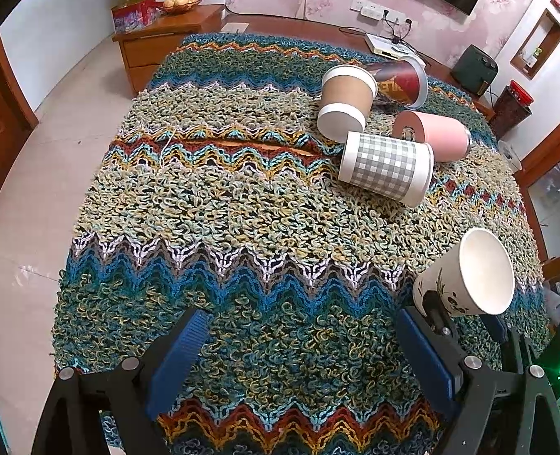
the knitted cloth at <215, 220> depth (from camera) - 23.4 cm
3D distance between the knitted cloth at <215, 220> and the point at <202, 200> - 2.6 cm
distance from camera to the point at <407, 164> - 21.2 cm
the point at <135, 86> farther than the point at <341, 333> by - 91.2 cm
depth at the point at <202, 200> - 24.1 cm
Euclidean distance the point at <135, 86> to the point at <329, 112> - 140.4 cm
